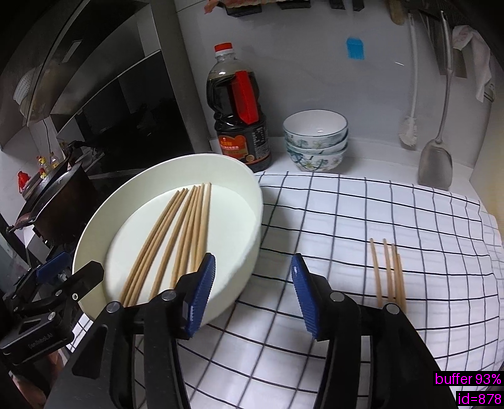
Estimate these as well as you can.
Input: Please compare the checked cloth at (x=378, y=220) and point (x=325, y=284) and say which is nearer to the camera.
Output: point (x=325, y=284)
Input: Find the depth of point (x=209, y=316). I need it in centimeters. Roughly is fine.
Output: 16
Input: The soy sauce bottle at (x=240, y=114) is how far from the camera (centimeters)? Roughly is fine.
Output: 31
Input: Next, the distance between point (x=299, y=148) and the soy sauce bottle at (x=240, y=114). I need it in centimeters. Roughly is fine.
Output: 12
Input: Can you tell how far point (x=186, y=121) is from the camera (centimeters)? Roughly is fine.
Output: 36
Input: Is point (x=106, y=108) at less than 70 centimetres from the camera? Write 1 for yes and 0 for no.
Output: 1
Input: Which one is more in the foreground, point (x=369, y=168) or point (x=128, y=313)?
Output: point (x=128, y=313)
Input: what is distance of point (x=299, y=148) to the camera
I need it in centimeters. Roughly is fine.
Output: 30
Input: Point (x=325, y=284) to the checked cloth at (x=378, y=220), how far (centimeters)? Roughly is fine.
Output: 22
